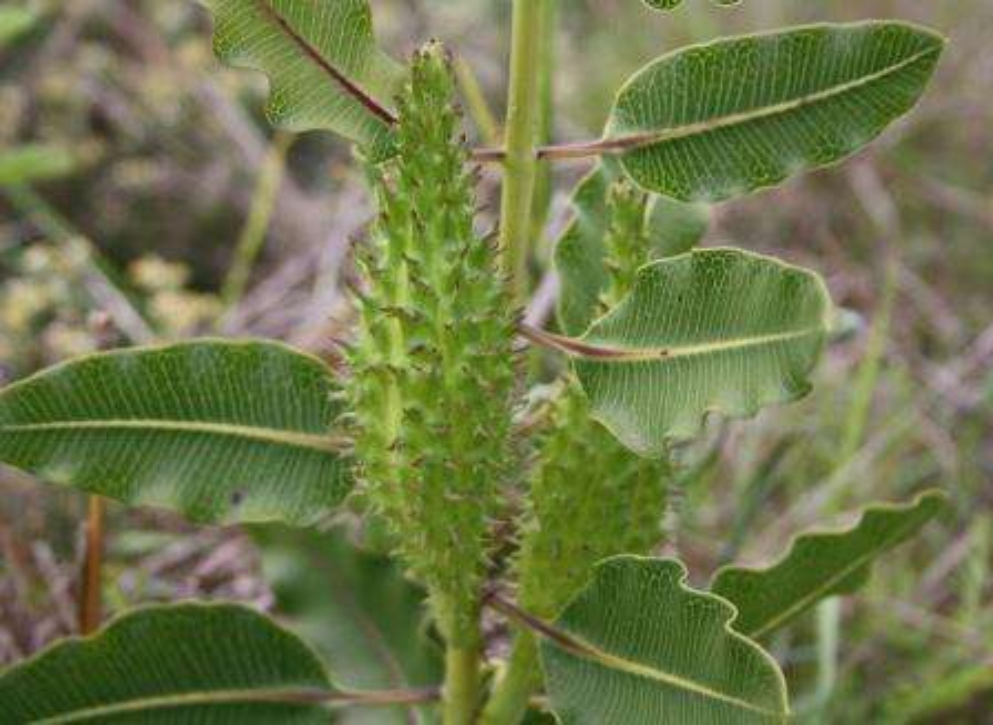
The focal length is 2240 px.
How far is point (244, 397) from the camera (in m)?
0.457
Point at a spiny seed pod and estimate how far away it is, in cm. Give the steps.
Pixel: (435, 355)
Opposite edges: (422, 54), (448, 639)
Apparent size = sqrt((448 - 422)^2 + (639 - 54)^2) = 586 px
Actual size: about 11.0 cm
Depth = focal length * actual size / apparent size = 2240 * 11.0 / 586 = 42.0 cm
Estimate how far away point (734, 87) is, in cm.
42.9
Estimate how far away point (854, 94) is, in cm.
42.3
